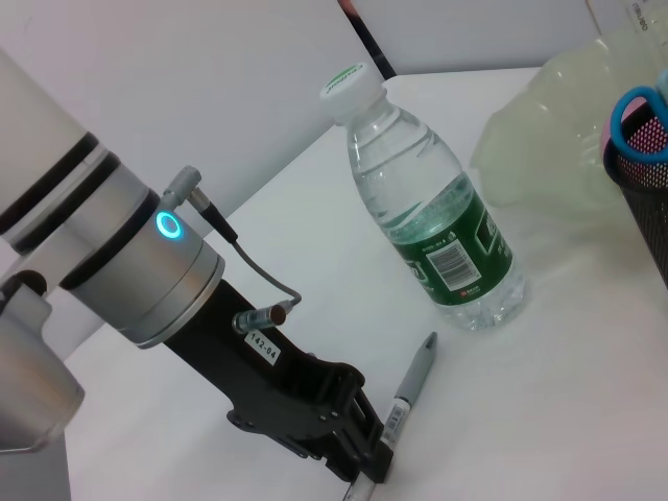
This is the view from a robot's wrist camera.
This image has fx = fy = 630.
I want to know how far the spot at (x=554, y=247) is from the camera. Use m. 0.423
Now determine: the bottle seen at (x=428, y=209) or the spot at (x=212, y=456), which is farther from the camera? spot at (x=212, y=456)
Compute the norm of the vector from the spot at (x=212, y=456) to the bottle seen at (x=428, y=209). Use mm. 252
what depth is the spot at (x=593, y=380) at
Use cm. 32.7
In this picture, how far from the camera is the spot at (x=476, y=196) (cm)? 36.9
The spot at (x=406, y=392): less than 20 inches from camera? yep
